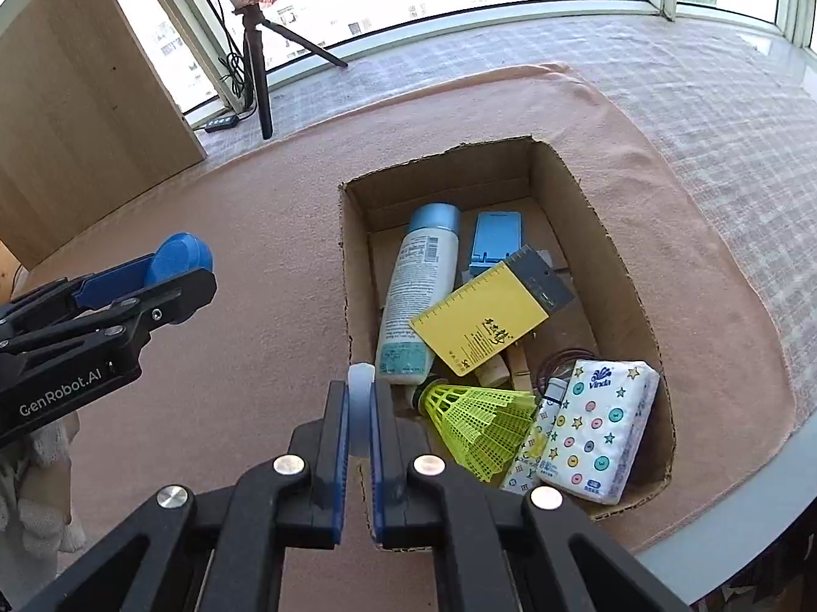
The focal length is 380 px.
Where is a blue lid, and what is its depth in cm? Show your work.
Position in the image: (439, 216)
Edges: (411, 216), (458, 219)
Span in pixels = sqrt((458 - 411)**2 + (219 - 216)**2) = 47 px
Physical span ~ 3.6 cm
Distance from the camera = focal length * physical span / span in pixels = 380 * 3.6 / 47 = 29.1 cm
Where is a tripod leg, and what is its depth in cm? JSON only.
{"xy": [280, 29], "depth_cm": 42.1}
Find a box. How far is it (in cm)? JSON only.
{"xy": [521, 172], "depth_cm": 27.7}
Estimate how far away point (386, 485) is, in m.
0.071
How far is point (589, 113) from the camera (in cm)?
32.7
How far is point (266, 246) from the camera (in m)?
0.368
